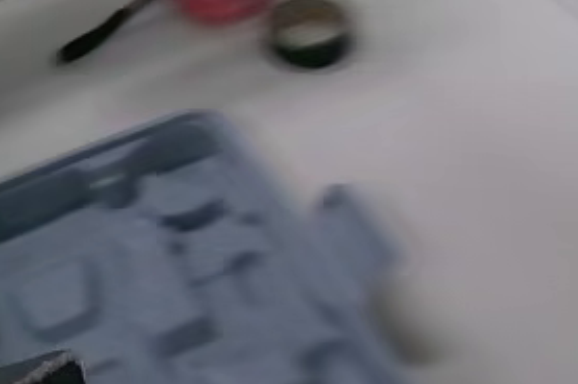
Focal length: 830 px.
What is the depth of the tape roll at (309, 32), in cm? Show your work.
True size ≈ 3.9 cm
Edges: (268, 32), (353, 32)
Apparent size = 353 - 268 = 85 px
Distance from the camera = focal length · true size / apparent size = 830 · 3.9 / 85 = 38.1 cm
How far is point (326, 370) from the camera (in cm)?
26.4
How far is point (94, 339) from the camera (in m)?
0.278
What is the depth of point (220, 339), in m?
0.270
